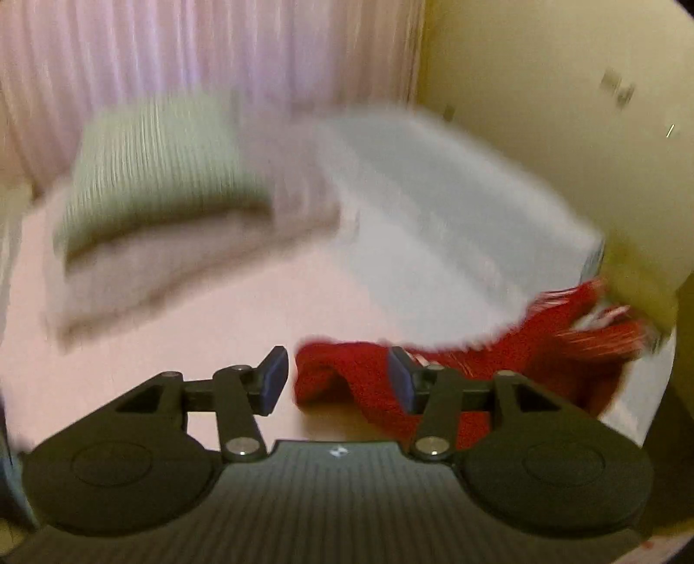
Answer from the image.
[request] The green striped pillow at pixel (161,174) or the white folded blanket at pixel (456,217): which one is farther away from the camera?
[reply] The white folded blanket, by depth.
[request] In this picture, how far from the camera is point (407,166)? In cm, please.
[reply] 96.4 centimetres or so.
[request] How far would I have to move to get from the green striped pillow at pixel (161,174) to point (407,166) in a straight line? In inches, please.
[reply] Roughly 28.8 inches.
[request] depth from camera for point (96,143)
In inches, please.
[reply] Estimated at 19.4 inches.
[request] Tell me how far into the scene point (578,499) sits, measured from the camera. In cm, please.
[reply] It's roughly 3.7 centimetres from the lens.
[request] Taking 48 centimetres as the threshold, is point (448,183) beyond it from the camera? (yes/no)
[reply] Yes.
